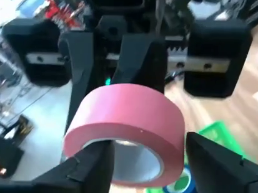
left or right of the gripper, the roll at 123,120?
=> left
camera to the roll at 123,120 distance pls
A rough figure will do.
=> 8cm
